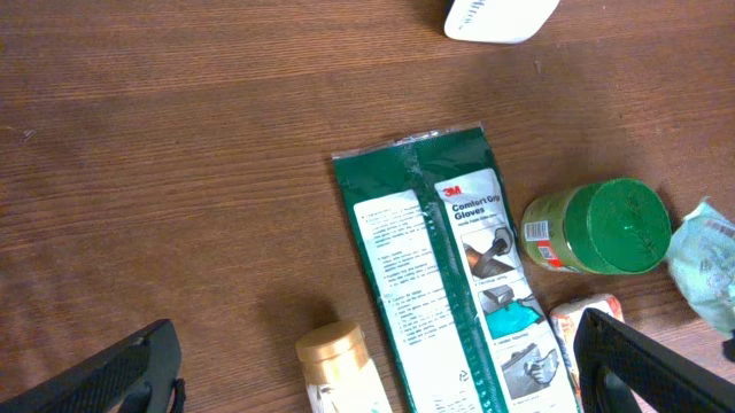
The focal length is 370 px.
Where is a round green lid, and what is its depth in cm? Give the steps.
Position in the image: (616, 219)
Endpoints: (565, 225), (670, 225)
Size in pixels = 670 − 565 = 105 px
Real size ≈ 7.3 cm
Distance = focal length × real size ÷ size in pixels = 370 × 7.3 ÷ 105 = 25.7 cm
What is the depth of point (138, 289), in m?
0.275
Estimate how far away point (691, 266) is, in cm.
30.8
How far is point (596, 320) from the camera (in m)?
0.082
